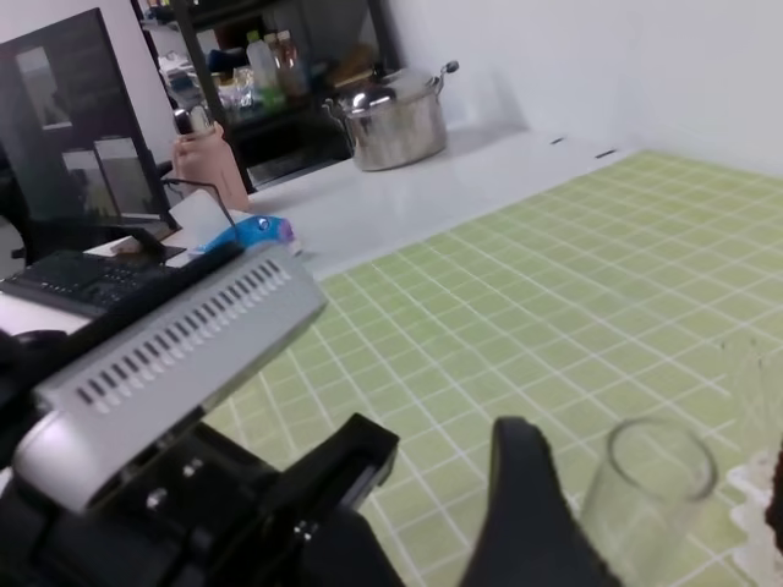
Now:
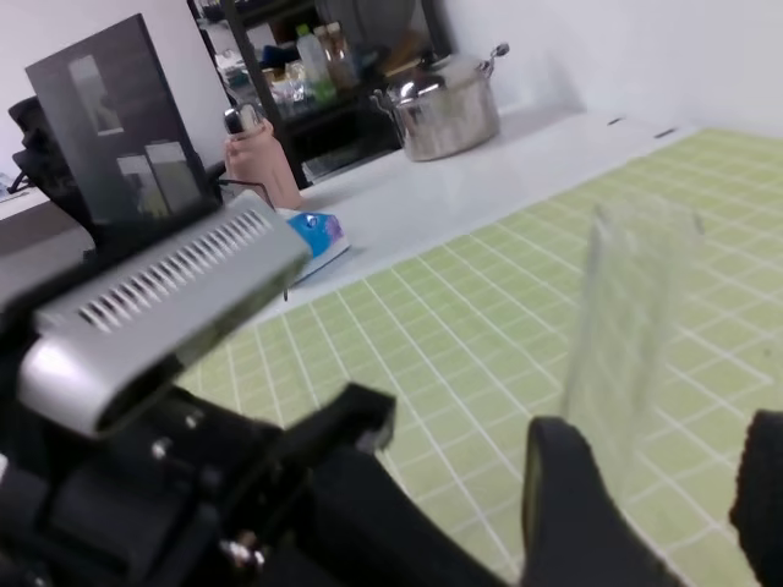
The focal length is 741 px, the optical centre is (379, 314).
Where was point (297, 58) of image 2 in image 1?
[246, 63]
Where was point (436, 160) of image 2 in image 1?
[385, 171]
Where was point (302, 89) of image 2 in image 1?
[250, 95]
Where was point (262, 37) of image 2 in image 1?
[208, 41]
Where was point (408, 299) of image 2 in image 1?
[362, 302]
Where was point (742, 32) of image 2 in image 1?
[681, 60]
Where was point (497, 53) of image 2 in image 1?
[447, 70]
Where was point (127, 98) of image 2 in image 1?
[78, 92]
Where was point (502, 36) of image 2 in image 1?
[451, 53]
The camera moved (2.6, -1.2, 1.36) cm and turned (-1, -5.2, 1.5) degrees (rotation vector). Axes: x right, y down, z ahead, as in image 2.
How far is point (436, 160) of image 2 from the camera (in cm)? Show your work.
Same point in image 1: (385, 171)
Lens distortion: small
With the camera's turn undone = (385, 171) rotated by (1, 5.2, -1.5) degrees = (449, 156)
Parallax in x = 449 - 436 = 13 px
Pixels from centre = 449 - 379 = 70 px
Depth = (focal length * move right - pixels from centre * move ahead) / parallax = (741 * 2.6 - 70 * 1.36) / 13 = (1926.6 - 95.2) / 13 = 1831.4 / 13 = 140.9 cm
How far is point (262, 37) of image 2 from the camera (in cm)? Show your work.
Same point in image 1: (208, 41)
Lens distortion: small
With the camera's turn undone = (208, 41) rotated by (1, 5.2, -1.5) degrees = (270, 35)
Parallax in x = 270 - 262 = 8 px, too small to triangulate
Depth by eye: about 302.4 cm
